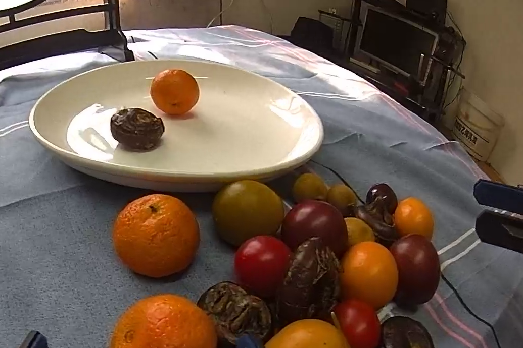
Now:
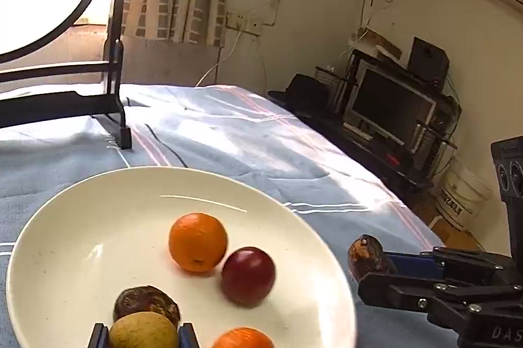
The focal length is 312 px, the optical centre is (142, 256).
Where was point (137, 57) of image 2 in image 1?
[142, 14]
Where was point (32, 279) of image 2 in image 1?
[49, 120]
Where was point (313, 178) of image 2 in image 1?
[302, 78]
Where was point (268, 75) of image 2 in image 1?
[273, 22]
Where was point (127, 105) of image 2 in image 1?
[130, 40]
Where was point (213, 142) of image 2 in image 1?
[207, 57]
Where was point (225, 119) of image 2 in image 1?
[221, 45]
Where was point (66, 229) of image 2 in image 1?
[77, 98]
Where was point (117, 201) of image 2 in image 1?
[118, 83]
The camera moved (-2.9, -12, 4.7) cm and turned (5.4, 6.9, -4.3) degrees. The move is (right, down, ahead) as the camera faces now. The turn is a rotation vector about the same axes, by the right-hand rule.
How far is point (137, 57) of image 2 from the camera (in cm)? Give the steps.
Match in image 1: (142, 14)
Lens distortion: too large to triangulate
Depth by eye ≈ 99.0 cm
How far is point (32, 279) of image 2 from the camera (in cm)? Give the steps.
Match in image 1: (49, 120)
Lens distortion: too large to triangulate
Depth by eye ≈ 20.1 cm
